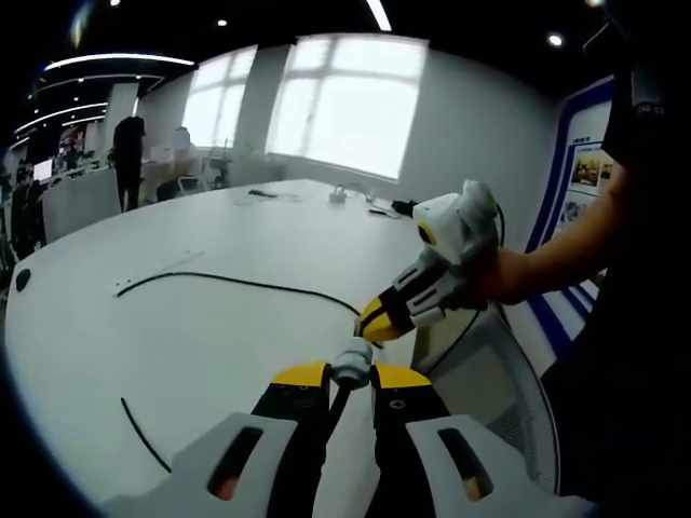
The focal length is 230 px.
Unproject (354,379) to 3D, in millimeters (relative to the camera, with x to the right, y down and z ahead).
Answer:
(3, 57, 102)

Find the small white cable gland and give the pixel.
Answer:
[351,362]

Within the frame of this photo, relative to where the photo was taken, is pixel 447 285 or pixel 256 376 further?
pixel 256 376

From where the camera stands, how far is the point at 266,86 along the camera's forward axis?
2449 millimetres

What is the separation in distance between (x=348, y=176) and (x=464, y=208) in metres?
2.51

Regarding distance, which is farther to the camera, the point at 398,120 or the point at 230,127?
the point at 230,127

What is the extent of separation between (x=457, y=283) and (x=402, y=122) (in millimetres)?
2441

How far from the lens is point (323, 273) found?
0.59 meters

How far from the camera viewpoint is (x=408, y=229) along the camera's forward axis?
47.94 inches

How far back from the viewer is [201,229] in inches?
25.85

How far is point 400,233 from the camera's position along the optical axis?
1.09 metres

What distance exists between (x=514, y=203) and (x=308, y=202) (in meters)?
2.00

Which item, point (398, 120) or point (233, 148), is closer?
point (398, 120)

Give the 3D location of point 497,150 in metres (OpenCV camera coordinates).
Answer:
(1.475, -1.114, 1.737)

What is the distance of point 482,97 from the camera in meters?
1.59

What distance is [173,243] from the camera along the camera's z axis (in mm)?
533

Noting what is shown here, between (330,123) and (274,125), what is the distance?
88.0cm

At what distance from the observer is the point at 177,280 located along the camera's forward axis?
40.7 centimetres
